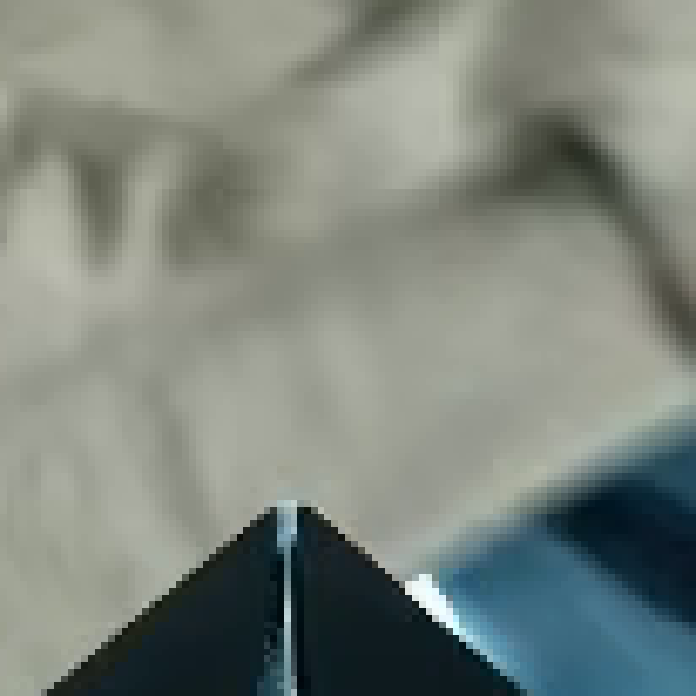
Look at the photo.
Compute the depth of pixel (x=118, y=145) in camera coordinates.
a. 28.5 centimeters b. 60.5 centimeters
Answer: a.
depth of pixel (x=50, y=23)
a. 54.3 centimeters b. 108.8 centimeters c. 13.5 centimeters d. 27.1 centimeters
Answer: d.
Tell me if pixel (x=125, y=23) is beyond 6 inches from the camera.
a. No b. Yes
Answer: b.
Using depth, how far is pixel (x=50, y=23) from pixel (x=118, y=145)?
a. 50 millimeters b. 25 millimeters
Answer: b.
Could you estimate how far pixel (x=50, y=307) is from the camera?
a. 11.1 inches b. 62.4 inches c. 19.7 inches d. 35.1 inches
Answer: a.
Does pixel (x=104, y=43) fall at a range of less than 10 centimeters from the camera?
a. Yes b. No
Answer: b.
